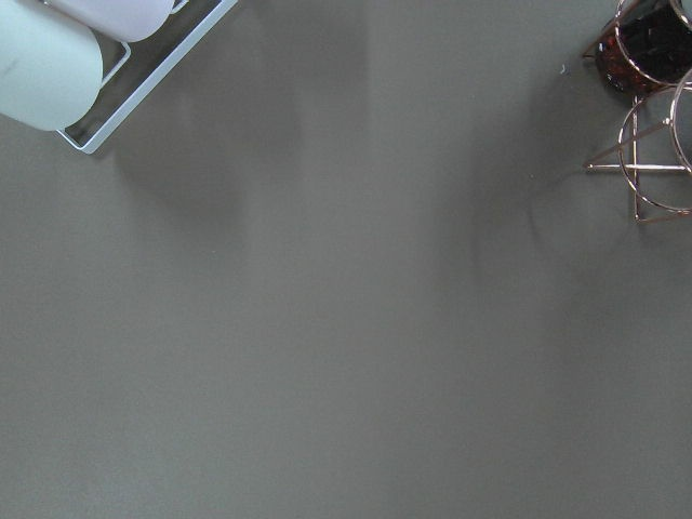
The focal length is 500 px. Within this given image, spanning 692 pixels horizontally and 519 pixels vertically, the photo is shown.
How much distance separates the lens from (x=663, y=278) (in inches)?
15.59

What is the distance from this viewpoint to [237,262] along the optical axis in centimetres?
40.2

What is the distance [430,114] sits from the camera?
404 millimetres

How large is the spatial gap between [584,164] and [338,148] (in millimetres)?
195

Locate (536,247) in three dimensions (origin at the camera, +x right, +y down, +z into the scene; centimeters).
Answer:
(15.1, -1.2, 39.8)

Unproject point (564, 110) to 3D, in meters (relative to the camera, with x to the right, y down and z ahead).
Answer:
(0.175, -0.121, 0.402)

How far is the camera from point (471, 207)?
1.314ft

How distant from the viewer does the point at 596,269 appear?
15.63 inches

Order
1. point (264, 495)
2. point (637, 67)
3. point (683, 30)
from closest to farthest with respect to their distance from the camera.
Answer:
point (683, 30) → point (637, 67) → point (264, 495)

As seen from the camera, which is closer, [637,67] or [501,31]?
[637,67]

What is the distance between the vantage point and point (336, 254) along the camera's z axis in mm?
401

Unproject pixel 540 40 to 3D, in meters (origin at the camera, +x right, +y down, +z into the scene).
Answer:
(0.156, -0.179, 0.405)

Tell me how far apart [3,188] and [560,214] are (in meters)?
0.450

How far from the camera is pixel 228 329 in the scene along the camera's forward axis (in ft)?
1.312

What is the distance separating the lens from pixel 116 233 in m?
0.405

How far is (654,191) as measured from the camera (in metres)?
0.400

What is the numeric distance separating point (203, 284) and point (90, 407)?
0.132 m

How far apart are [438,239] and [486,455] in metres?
0.173

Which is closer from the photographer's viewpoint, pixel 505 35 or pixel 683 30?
pixel 683 30

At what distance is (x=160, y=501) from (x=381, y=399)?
191 millimetres

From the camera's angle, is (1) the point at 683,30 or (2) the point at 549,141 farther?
(2) the point at 549,141

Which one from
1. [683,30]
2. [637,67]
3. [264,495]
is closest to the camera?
[683,30]

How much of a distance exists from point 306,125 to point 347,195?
6.5 centimetres
